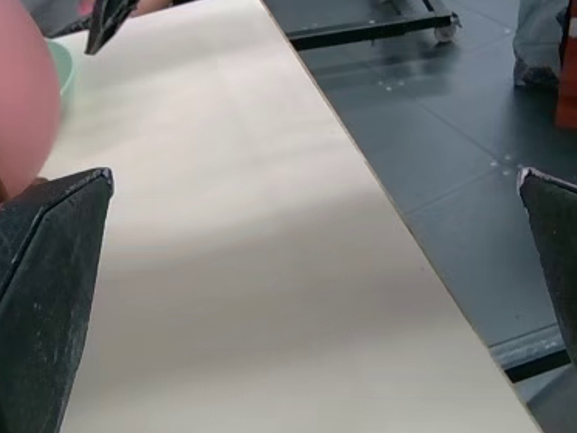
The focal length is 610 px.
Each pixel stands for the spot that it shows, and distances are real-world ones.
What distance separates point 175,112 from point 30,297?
390 millimetres

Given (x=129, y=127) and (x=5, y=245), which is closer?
(x=5, y=245)

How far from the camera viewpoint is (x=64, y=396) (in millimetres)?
80

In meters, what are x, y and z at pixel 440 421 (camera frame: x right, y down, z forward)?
(0.059, 0.079, 0.247)

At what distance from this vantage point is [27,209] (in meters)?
0.078

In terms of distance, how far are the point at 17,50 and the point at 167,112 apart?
0.543 ft

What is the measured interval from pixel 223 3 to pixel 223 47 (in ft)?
0.329

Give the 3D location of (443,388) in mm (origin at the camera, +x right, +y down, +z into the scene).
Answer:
(62, 69, 256)

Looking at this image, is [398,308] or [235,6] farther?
[235,6]

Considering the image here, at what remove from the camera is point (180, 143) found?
416 mm

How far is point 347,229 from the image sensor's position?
0.330 meters

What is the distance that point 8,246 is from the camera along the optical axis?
0.071 m

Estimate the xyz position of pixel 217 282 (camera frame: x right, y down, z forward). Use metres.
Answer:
(-0.036, 0.033, 0.316)

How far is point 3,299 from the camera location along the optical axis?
0.065m

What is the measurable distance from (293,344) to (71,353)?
0.207 meters

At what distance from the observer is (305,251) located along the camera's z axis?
323 mm

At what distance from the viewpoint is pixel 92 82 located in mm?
504

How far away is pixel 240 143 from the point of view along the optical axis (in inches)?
15.92

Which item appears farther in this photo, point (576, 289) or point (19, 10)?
point (19, 10)

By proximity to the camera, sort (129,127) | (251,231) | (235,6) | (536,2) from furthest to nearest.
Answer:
(536,2)
(235,6)
(129,127)
(251,231)

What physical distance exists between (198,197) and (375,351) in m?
0.150

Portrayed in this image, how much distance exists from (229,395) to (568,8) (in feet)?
4.160

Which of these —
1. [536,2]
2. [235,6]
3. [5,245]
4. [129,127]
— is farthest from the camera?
[536,2]
